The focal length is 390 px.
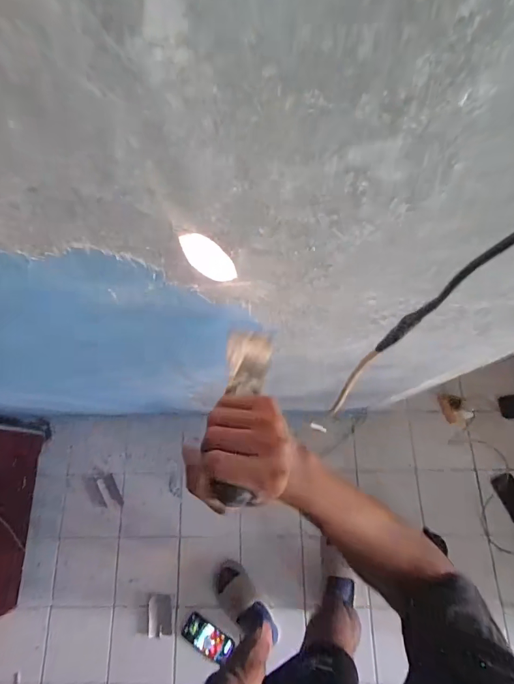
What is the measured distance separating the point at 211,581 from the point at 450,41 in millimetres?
1514

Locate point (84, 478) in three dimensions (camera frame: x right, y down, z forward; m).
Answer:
(-0.629, 0.499, 1.392)

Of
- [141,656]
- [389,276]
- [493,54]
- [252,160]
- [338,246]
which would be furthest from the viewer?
[141,656]

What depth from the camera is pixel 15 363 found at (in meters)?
0.746

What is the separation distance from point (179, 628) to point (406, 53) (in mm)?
1564

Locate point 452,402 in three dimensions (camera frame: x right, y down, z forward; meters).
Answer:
(0.697, 0.218, 1.416)

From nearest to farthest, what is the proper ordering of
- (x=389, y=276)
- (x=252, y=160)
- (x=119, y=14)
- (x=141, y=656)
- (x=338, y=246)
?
(x=119, y=14) → (x=252, y=160) → (x=338, y=246) → (x=389, y=276) → (x=141, y=656)

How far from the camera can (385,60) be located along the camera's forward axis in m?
0.163

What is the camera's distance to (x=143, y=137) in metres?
0.196

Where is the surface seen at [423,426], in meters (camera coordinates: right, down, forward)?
(0.597, 0.307, 1.424)

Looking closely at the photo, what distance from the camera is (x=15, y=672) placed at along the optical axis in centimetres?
125.7

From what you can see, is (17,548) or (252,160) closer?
(252,160)

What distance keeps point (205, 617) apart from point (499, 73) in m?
1.537

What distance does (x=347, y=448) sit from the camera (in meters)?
1.429

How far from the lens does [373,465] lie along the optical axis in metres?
1.410

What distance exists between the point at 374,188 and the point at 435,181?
0.034 meters

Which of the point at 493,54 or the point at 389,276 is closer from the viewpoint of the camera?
the point at 493,54

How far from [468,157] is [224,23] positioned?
0.147 meters

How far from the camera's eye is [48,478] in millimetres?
1376

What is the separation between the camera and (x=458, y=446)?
1.415m

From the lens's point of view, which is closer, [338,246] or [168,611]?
[338,246]

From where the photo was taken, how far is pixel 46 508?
1.356 metres

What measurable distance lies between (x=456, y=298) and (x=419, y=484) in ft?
3.846
